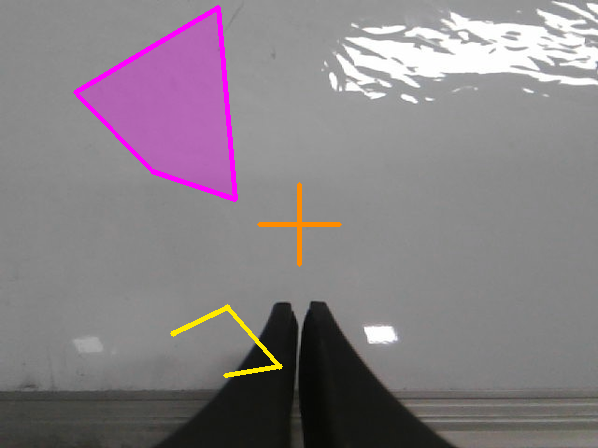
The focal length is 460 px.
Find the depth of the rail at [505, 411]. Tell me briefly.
I'd estimate 5.6 in.
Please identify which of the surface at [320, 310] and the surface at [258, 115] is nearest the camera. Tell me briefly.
The surface at [320, 310] is nearer.
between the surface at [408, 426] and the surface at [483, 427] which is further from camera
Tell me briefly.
The surface at [483, 427] is the more distant one.
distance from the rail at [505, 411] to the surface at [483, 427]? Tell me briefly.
Roughly 0.3 in.
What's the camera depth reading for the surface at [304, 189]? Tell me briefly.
Depth: 6.1 in.
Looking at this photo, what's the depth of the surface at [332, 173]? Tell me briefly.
Around 6.1 in.
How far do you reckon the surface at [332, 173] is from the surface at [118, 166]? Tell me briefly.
I'd say 2.9 in.
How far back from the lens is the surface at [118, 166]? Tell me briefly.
Somewhere near 6.4 in.
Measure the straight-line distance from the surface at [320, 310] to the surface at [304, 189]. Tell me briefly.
Just about 2.3 in.
